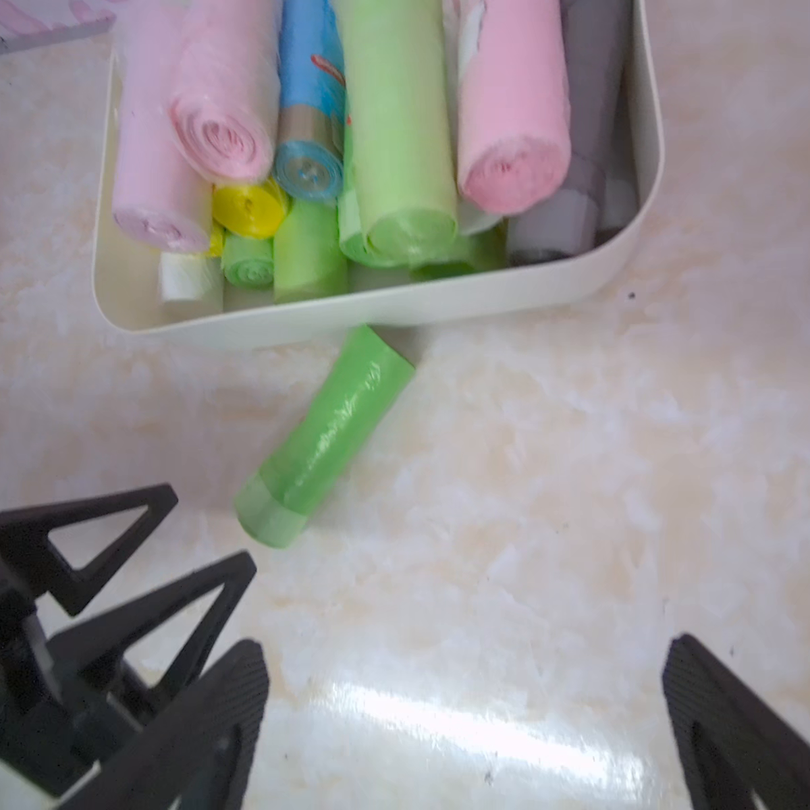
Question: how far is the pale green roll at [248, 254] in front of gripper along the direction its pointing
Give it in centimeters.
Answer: 26.4 cm more.

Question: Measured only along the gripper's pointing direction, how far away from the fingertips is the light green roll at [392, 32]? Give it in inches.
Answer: 7.7 in or so.

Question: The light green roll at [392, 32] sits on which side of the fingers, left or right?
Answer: Left, judging by the image.

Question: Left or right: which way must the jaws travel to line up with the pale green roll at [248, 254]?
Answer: Easy: left.

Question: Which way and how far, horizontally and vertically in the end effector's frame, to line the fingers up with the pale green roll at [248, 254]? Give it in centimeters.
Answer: It's 14.8 cm left and 3.4 cm up.

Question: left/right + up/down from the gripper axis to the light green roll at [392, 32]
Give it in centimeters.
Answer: It's 3.1 cm left and 13.9 cm up.

